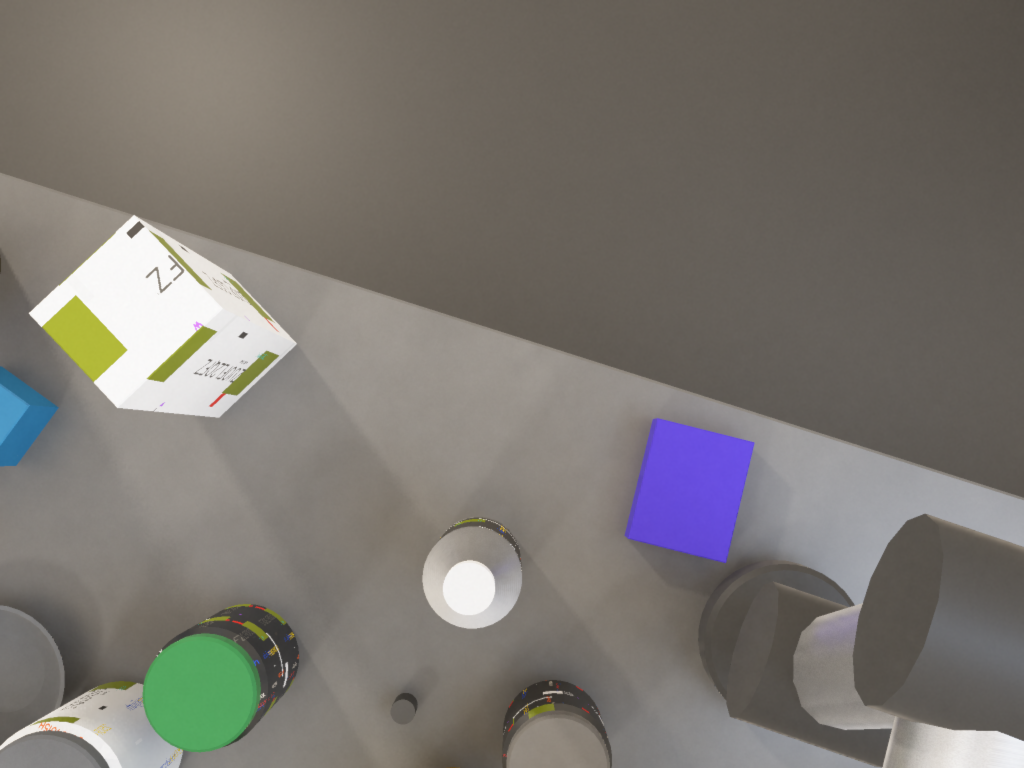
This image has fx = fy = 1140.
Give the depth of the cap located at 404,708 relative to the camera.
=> 805 millimetres
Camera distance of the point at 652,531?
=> 805 millimetres
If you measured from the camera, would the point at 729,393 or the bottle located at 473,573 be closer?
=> the bottle located at 473,573
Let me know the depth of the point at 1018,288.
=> 1662 millimetres
